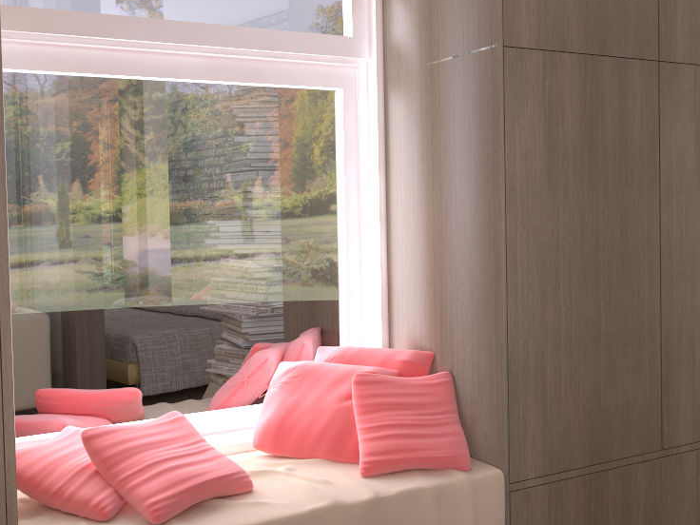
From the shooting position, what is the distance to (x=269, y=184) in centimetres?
294

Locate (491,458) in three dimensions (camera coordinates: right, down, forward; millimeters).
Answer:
(431, 602, 2636)

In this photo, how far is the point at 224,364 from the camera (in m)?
2.88

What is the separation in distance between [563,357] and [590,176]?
580mm

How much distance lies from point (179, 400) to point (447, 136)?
1.24 meters

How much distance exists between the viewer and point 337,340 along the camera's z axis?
3110 mm

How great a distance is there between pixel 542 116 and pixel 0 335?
1693 mm

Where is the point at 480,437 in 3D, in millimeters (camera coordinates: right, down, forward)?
(406, 547, 2675)

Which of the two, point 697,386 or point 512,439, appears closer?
point 512,439

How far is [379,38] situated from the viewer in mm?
3013

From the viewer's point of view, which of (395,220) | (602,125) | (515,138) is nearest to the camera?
(515,138)

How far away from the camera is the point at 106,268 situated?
2648 millimetres

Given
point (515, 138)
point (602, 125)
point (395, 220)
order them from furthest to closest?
point (395, 220), point (602, 125), point (515, 138)

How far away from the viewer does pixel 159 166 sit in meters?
2.73

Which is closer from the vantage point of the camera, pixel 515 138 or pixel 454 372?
pixel 515 138

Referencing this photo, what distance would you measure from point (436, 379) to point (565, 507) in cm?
57

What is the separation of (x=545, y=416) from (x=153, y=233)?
137cm

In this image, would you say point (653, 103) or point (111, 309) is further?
point (653, 103)

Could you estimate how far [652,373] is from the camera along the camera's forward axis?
2924mm

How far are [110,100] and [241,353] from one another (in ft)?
3.13

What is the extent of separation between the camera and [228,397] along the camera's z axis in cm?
289

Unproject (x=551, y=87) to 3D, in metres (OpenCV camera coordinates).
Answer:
(0.62, -0.54, 2.64)

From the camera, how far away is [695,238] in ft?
9.89
